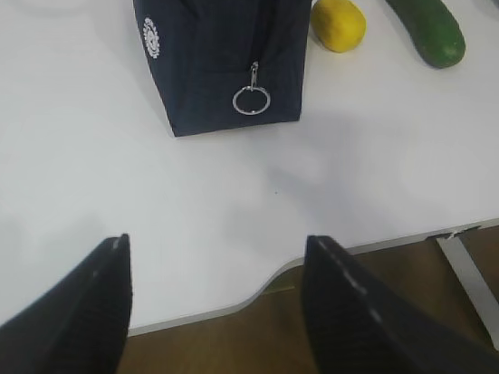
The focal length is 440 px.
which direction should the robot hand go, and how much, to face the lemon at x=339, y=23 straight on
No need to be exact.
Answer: 5 inches right, then 1 inch up.
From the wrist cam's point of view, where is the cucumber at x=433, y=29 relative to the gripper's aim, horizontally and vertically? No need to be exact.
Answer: 8 inches right, then 1 inch up.
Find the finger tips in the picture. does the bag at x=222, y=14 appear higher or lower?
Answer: In the picture, the bag at x=222, y=14 appears higher than the finger tips.
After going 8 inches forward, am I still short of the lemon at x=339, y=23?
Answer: Yes.
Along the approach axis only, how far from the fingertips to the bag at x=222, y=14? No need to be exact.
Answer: 8 inches.
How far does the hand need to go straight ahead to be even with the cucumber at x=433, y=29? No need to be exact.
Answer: 14 inches.
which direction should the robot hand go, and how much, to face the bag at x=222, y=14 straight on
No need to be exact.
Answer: 0 inches right, then 2 inches up.
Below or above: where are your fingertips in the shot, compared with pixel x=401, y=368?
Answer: The fingertips appear above pixel x=401, y=368 in the shot.
